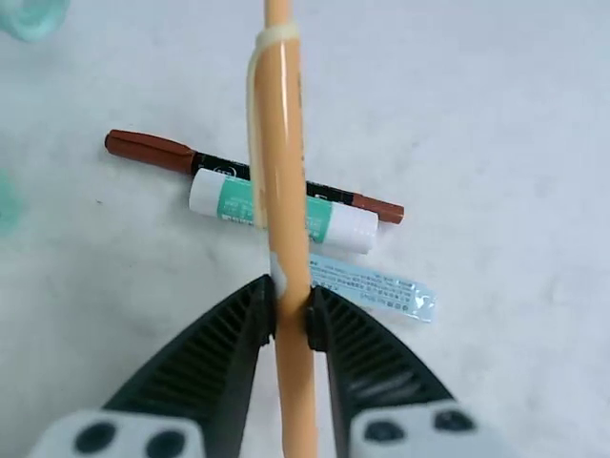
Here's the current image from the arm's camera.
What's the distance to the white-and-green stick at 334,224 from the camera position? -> 18.7 cm
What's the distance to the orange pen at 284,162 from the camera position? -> 12.1 cm
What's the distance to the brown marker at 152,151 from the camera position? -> 19.4 cm
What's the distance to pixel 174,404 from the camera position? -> 8.2 cm
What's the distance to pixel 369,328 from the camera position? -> 11.0 cm
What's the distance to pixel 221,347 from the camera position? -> 10.1 cm
